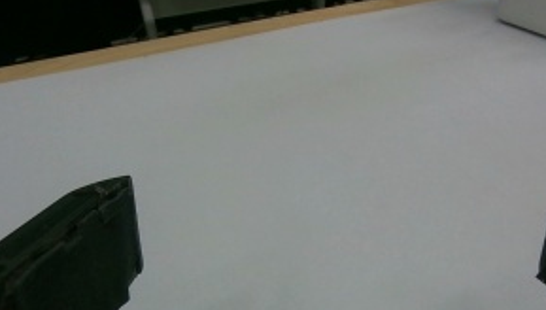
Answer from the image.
Depth-wise, the spot at (307, 241) or the spot at (91, 159): which comes first?

spot at (307, 241)

what is distance of the spot at (237, 46) to the camera
Use inches. Digits only.

17.0

What is the Euclidean distance between the spot at (237, 46) and the spot at (469, 93)? Use inches. Digits only.

9.1

How far would I have to move to get from the spot at (307, 241) to the spot at (53, 146) in a straight line? Use inches. Digits only.

7.7

What's the as-the-crow-flies distance from the spot at (118, 225) to the spot at (91, 159)? Use inches. Digits only.

8.6

